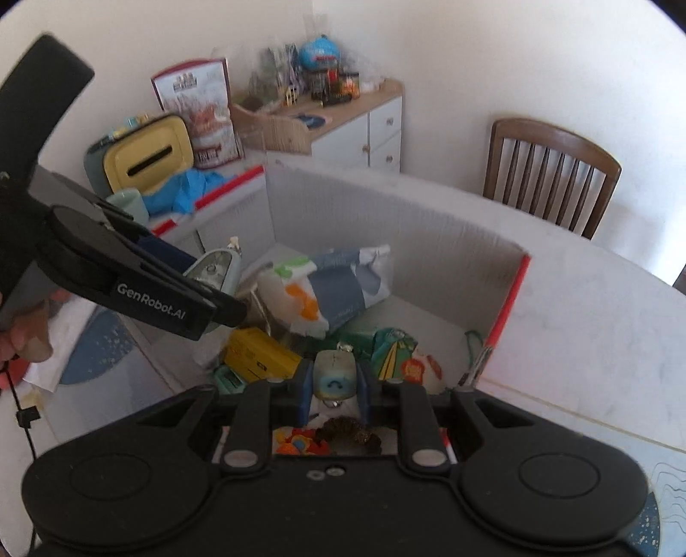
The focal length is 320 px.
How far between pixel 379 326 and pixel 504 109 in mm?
959

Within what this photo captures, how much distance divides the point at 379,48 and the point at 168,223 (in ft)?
3.39

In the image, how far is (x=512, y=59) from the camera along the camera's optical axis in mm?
674

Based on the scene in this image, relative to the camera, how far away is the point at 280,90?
0.76 metres

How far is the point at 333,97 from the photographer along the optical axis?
0.77 meters

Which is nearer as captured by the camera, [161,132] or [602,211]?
[161,132]

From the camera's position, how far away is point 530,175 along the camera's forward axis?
85.8 cm

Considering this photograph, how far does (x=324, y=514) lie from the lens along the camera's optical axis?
4.3cm

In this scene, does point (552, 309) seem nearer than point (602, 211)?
Yes

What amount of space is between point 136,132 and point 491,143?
3.050 feet

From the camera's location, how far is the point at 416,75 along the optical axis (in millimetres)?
880

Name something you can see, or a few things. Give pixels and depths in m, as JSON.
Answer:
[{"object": "yellow tissue box", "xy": [146, 154], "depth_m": 0.450}, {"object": "charm", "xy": [335, 377], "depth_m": 0.137}]

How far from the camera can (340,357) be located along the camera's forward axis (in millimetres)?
147

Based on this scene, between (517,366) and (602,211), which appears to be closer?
(517,366)

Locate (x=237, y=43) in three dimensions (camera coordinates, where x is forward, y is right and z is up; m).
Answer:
(0.591, -0.245, 0.622)

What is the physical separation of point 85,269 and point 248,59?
2.711ft

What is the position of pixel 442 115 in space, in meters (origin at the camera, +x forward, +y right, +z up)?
(0.942, 0.370, 0.608)

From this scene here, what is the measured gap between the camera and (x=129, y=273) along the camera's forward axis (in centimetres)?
10.2
